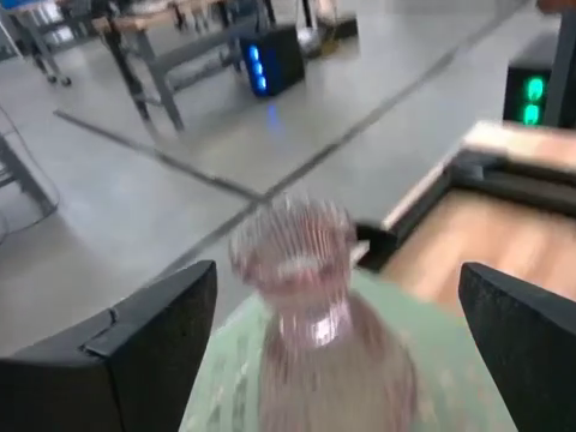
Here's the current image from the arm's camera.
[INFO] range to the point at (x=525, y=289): 0.08 m.
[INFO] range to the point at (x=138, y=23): 2.77 m.
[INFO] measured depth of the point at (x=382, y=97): 2.77 m.
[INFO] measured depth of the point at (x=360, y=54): 3.63 m.
